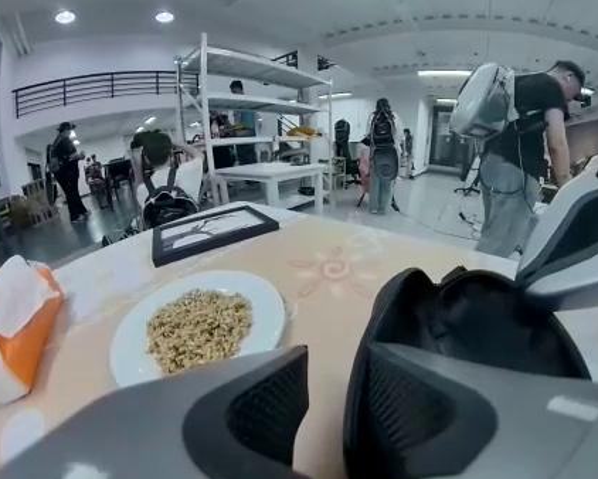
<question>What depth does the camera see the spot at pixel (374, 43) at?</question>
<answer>approximately 2.55 m</answer>
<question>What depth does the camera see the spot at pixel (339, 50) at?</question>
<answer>approximately 2.91 m</answer>
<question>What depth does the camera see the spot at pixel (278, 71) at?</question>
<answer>approximately 2.08 m</answer>
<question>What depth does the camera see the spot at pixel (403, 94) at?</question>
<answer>approximately 3.74 m</answer>
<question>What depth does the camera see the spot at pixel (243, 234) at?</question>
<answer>approximately 0.34 m</answer>
